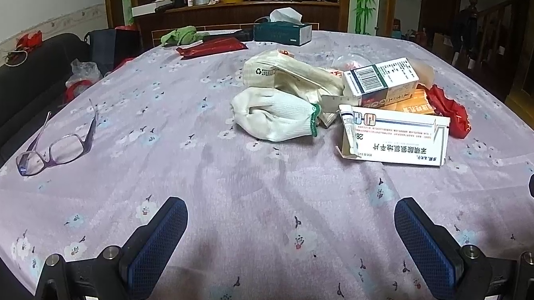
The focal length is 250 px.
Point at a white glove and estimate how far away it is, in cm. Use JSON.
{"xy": [269, 113], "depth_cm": 25.4}
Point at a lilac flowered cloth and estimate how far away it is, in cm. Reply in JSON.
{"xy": [289, 275], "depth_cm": 13.0}
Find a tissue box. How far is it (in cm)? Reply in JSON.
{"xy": [283, 33], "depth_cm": 63.0}
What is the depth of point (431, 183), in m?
0.203
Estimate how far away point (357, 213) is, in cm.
17.8
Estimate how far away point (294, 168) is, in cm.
22.5
